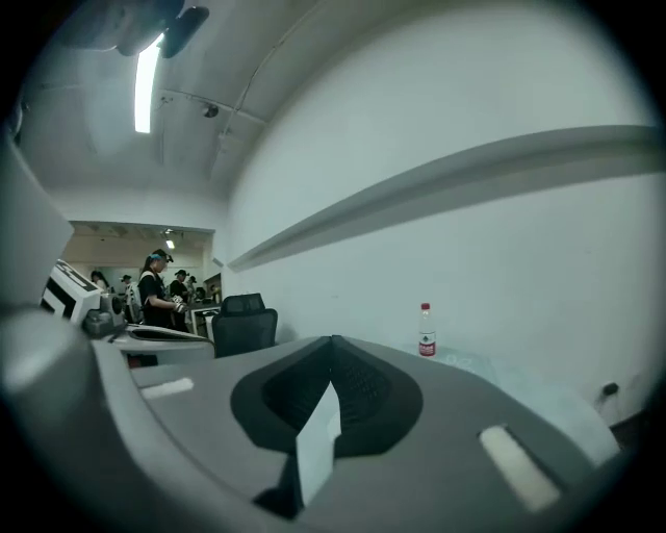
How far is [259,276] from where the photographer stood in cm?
176.1

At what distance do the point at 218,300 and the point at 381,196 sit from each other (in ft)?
12.760

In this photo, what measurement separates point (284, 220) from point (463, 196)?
1080mm

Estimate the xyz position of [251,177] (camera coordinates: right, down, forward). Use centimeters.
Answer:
(-102.6, -107.5, 169.0)

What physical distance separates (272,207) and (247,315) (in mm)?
915

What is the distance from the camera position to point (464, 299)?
0.527 metres

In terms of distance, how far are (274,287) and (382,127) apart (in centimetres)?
153.2

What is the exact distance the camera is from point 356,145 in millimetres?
685

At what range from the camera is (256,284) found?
1830 millimetres

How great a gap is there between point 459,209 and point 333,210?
2.067ft

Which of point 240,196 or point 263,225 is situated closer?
point 263,225

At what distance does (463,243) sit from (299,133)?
134.1 cm

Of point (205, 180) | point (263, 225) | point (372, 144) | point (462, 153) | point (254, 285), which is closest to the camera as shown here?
point (462, 153)

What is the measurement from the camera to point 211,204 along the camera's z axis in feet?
7.842

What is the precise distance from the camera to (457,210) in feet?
1.784

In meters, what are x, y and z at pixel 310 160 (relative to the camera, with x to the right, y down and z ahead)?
(-0.151, -0.676, 0.921)

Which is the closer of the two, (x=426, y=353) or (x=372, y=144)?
(x=426, y=353)

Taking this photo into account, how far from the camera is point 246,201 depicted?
5.769ft

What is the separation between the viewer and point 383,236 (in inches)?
30.55

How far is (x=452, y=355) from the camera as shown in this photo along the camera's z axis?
1.557 feet

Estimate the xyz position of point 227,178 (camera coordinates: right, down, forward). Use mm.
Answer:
(-2023, -1623, 2450)

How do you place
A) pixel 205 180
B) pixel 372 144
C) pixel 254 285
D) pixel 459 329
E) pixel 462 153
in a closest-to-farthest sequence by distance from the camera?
pixel 462 153 → pixel 459 329 → pixel 372 144 → pixel 254 285 → pixel 205 180

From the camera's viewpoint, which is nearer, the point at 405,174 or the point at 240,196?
the point at 405,174
